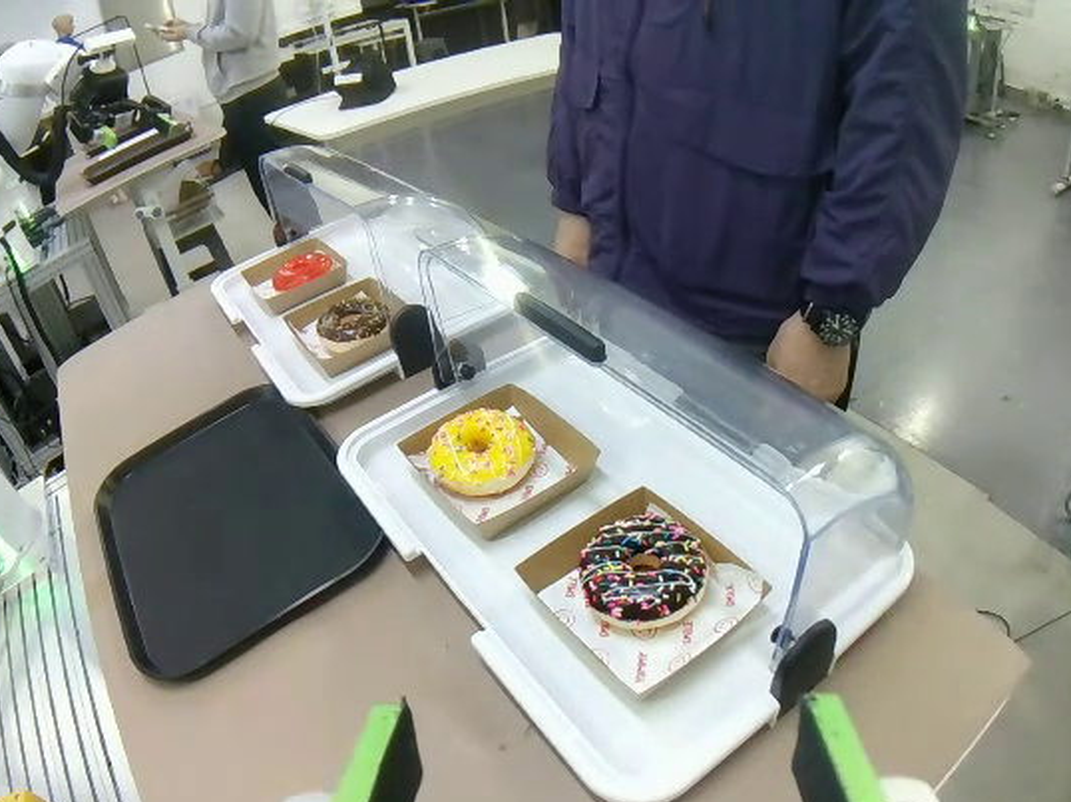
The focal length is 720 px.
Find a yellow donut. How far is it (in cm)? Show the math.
Location: (482, 448)
Opposite edges: (428, 452), (534, 452)
Apparent span = 534 - 428 = 106 px
Real span ≈ 9.3 cm
Depth = focal length × real span / apparent span = 720 × 9.3 / 106 = 63.2 cm
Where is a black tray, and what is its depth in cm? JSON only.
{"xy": [233, 522], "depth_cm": 64.3}
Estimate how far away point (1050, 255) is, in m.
2.389
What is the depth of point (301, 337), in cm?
83.8
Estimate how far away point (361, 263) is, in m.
0.948
